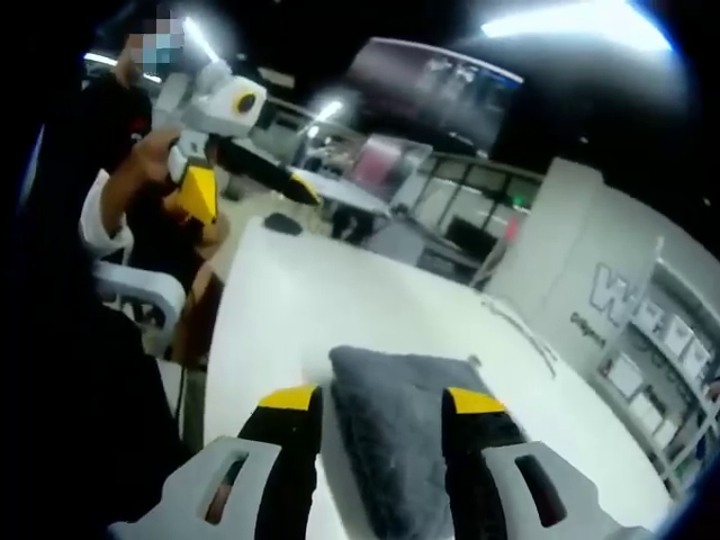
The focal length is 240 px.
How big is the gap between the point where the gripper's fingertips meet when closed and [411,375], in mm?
99

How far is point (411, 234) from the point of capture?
2413 millimetres

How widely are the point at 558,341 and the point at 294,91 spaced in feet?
19.466

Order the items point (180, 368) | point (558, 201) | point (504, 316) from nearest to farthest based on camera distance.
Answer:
point (180, 368), point (504, 316), point (558, 201)

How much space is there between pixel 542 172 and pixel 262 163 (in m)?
3.970

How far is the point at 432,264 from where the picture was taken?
2.536 metres

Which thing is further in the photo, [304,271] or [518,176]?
[518,176]

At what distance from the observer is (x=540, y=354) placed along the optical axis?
66.0cm

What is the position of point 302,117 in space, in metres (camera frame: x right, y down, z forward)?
(-1.473, -3.311, 3.870)

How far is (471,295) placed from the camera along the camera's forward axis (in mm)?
904

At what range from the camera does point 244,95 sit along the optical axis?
152 mm

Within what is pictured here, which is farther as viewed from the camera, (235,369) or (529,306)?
(529,306)

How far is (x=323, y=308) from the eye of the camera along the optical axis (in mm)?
342

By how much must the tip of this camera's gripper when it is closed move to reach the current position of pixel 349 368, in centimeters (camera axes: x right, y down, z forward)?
(-3.2, 1.8, 6.2)

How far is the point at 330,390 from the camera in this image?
21.6cm

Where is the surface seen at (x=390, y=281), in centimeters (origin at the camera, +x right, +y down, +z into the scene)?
(4.0, 0.3, 58.6)

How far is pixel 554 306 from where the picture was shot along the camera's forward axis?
212.2 cm

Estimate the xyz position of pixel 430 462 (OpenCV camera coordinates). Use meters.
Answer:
(0.038, 0.125, 0.126)

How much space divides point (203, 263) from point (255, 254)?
0.870ft

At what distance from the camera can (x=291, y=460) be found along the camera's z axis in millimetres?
55

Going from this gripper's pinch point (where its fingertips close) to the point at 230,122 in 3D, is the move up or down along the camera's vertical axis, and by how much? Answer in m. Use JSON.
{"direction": "up", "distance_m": 0.208}

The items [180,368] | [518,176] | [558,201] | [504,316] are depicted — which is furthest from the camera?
[518,176]

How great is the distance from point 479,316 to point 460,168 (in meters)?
4.514

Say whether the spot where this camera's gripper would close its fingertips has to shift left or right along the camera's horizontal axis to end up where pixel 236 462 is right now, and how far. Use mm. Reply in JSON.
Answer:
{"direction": "left", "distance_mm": 53}

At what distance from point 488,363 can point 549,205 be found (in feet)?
9.156

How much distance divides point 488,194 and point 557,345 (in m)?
2.799

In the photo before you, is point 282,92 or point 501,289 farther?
point 282,92
